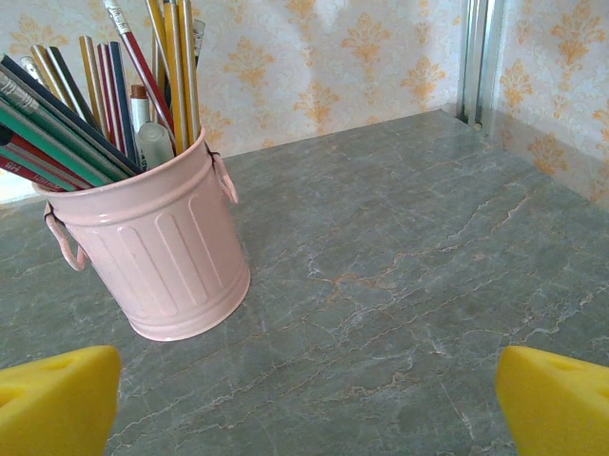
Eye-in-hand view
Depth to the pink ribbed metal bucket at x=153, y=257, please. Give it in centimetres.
20.3
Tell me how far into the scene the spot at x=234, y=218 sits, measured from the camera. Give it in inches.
13.9
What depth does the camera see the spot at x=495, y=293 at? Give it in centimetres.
23.2
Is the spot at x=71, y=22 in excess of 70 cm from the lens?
No.
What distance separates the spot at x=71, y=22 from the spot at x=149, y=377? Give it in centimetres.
37.6
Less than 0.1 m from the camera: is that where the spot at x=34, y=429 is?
Yes.
